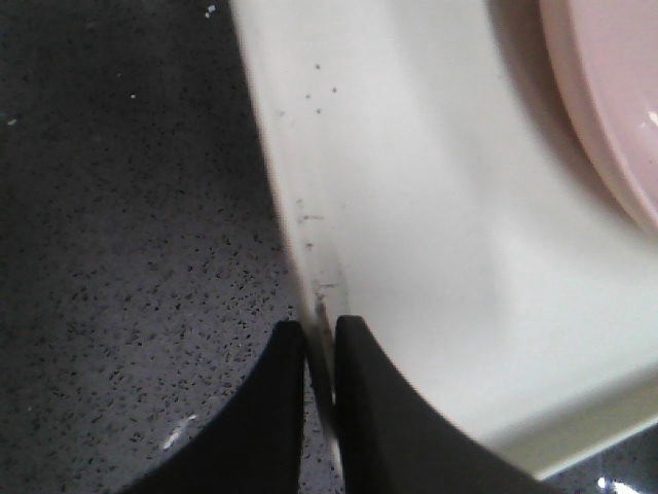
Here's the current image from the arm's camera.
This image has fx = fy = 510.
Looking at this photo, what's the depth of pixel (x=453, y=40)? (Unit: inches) Maybe 5.2 inches.
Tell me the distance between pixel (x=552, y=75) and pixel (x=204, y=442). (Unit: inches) approx 5.1 inches
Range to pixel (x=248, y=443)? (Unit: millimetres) It's roughly 69 millimetres from the lens.
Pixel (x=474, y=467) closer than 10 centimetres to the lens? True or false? True.
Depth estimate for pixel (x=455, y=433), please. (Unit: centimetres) It's 7.3 centimetres away.
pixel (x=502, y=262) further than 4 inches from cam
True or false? True.
